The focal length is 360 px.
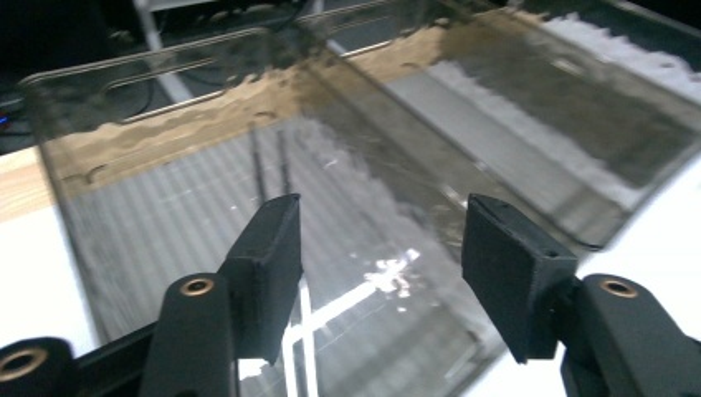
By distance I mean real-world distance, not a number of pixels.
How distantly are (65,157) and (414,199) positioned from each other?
0.219 meters

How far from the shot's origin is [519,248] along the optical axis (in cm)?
7.4

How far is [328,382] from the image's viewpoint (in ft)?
0.611

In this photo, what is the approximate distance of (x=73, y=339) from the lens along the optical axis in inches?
7.38

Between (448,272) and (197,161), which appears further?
(197,161)

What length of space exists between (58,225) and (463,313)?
0.863 ft

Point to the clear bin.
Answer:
(372, 273)

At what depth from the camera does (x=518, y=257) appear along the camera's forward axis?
0.075 meters

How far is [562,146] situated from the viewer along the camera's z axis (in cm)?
32.1

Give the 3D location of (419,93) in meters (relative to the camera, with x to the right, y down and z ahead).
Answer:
(0.070, -0.108, 0.369)

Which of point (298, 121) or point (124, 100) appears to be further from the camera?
point (298, 121)

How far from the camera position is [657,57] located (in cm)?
37.4

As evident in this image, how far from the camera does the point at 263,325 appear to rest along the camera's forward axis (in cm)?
7.3

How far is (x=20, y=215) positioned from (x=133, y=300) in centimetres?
10.8

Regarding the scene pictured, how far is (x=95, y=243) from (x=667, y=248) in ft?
1.241

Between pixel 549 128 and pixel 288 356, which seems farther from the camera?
pixel 549 128

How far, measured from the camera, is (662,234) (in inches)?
10.79

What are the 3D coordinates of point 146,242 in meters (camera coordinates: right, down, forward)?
(-0.130, 0.028, 0.227)
